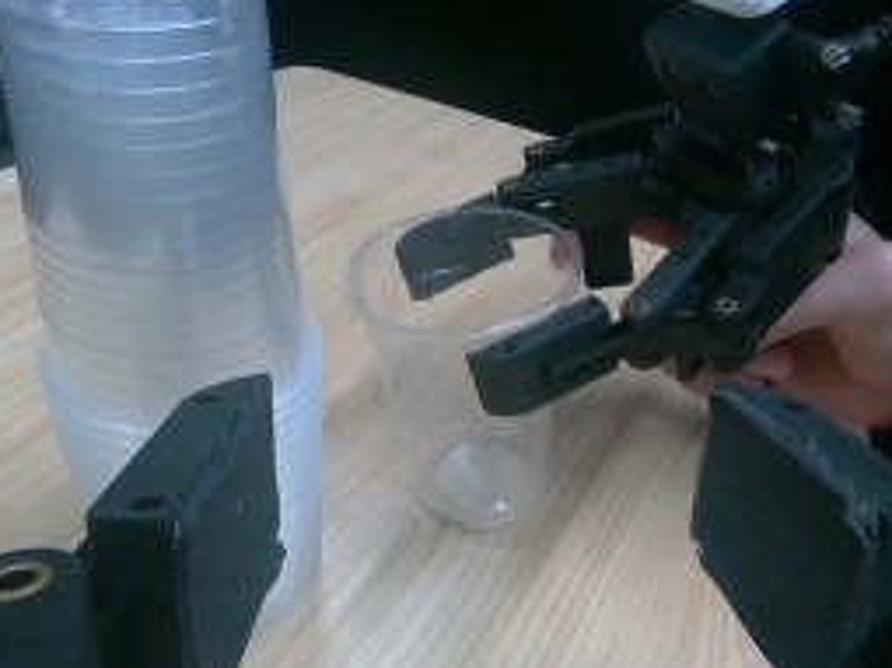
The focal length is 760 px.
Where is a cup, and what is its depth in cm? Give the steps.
Location: (463, 274)
Edge pixels: (423, 504), (477, 208)
Span in the image = sqrt((477 - 423)**2 + (504 - 208)**2) = 301 px
Real span ~ 10.3 cm
Distance from the camera = focal length * real span / span in the image = 760 * 10.3 / 301 = 26.0 cm
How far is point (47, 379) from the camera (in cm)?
18.0
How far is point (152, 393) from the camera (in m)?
0.168
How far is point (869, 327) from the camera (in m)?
0.241
